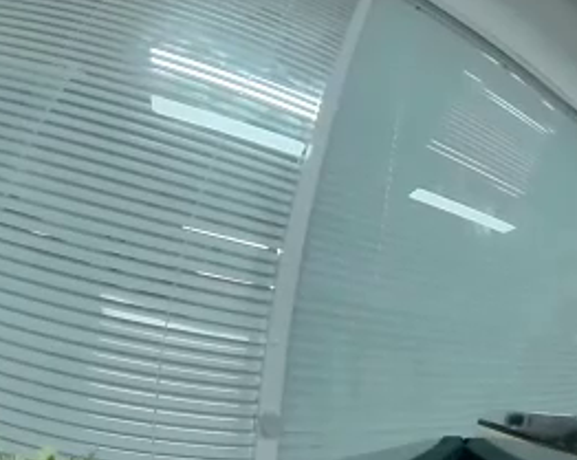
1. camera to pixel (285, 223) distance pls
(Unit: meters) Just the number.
0.625
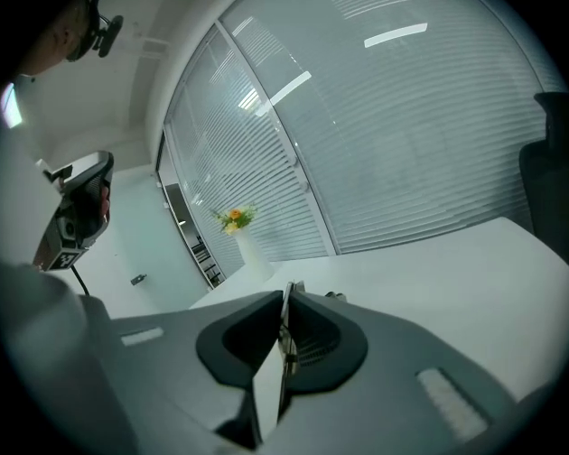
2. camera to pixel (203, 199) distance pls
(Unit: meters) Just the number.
0.920
